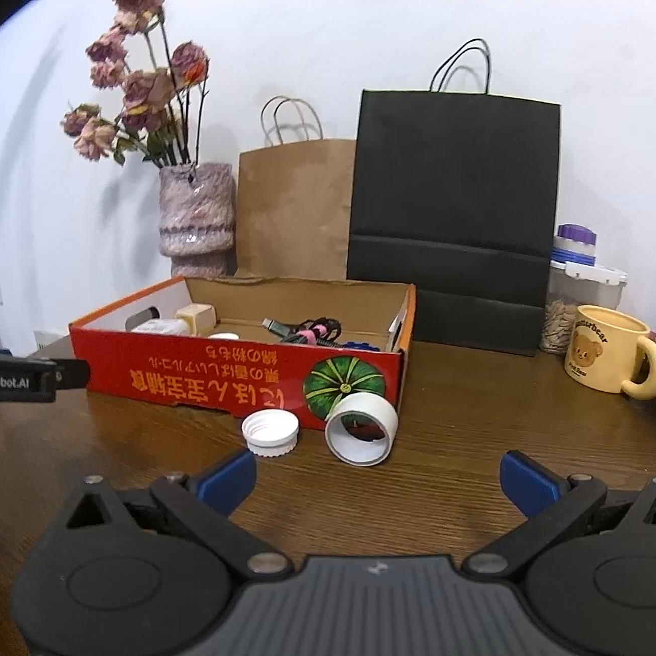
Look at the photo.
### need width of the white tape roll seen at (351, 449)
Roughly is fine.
46 mm

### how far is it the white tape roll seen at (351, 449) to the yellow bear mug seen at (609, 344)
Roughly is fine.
295 mm

